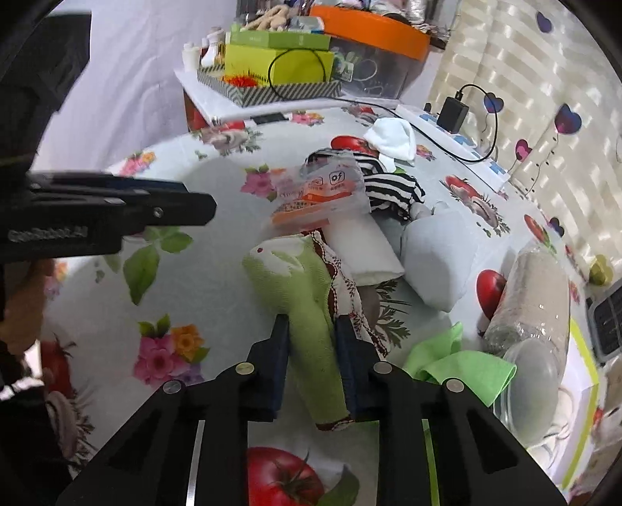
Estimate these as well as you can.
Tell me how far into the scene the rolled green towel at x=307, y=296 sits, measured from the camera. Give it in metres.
Somewhere near 0.119 metres.
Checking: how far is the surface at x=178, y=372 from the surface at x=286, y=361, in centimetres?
I get 7.8 centimetres.
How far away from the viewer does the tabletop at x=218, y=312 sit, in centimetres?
The depth is 14.4 centimetres.
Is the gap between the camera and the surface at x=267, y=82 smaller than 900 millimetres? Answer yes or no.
yes
